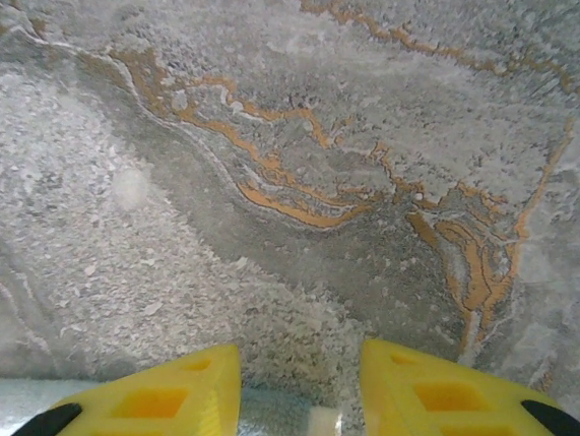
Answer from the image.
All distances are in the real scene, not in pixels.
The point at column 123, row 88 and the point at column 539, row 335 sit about 126 mm from each other.
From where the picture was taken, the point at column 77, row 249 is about 118 mm away.
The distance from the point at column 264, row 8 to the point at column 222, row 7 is 12 mm.
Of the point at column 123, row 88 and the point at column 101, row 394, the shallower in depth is the point at column 101, row 394.
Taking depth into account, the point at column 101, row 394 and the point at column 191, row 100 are 75 mm apart.
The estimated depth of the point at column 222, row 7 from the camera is 108 mm.
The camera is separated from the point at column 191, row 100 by 110 mm.
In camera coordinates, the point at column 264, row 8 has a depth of 105 mm.
